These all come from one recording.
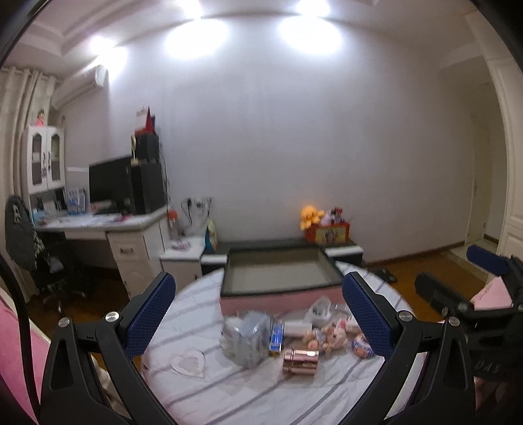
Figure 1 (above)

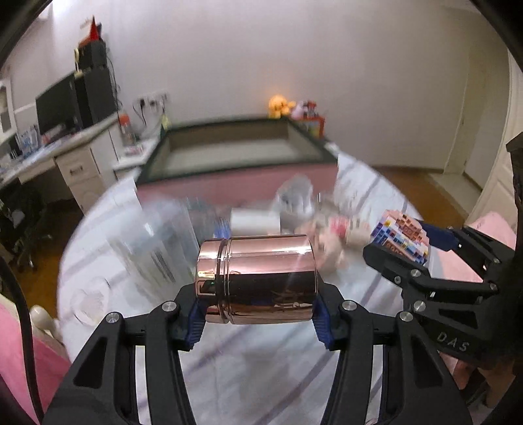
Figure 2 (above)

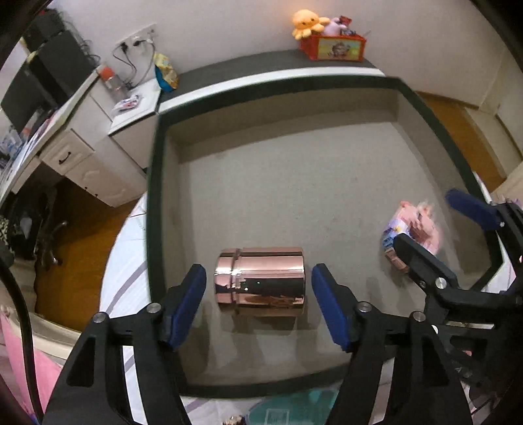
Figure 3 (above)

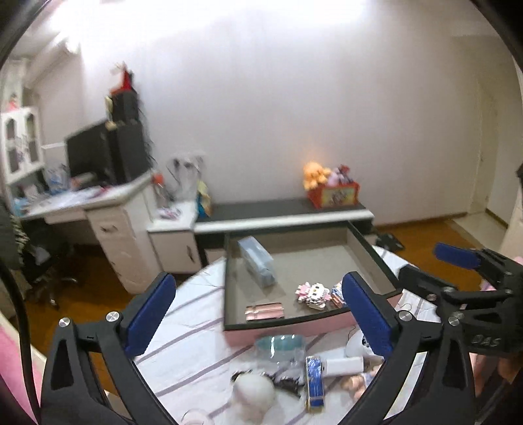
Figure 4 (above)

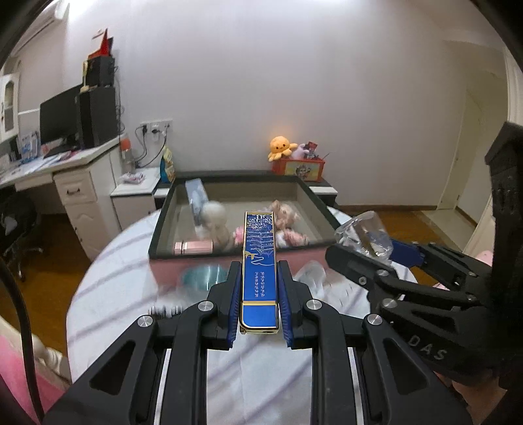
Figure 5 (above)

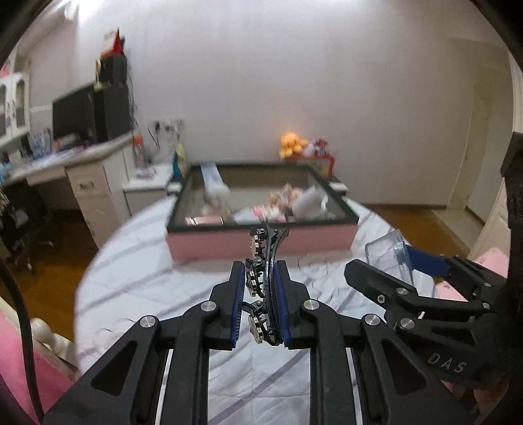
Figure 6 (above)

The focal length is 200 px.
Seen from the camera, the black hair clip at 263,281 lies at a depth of 11.1cm.
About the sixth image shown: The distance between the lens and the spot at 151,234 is 29.2cm.
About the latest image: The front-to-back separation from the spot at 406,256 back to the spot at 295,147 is 111.6cm.
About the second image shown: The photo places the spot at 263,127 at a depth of 42.0cm.
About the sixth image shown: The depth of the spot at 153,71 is 95.9cm.
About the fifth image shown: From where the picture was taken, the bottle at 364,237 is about 11.9cm away.
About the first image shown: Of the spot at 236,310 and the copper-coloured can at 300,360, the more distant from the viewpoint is the spot at 236,310.
